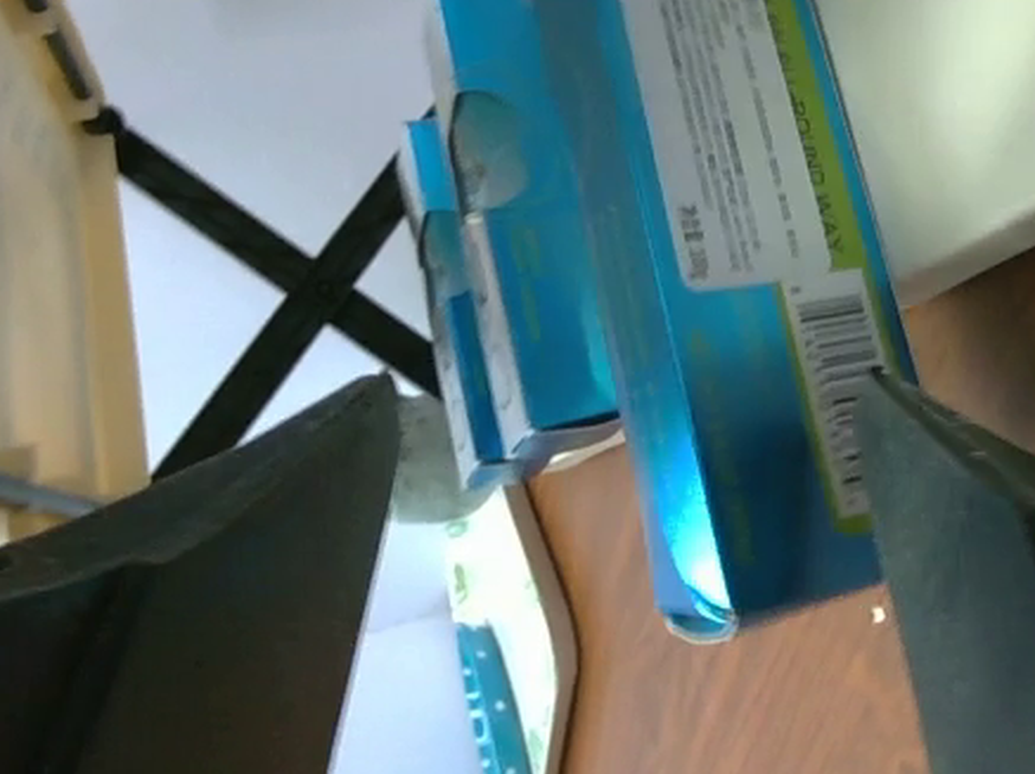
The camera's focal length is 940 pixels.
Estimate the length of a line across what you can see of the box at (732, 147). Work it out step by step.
Actual size: about 5.5 cm
Opposite edges: (578, 180), (847, 124)
Size in the image = sqrt((847 - 578)^2 + (180 - 124)^2) = 275 px
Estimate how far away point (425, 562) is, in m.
0.987
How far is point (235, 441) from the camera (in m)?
0.480
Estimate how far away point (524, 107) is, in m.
0.349
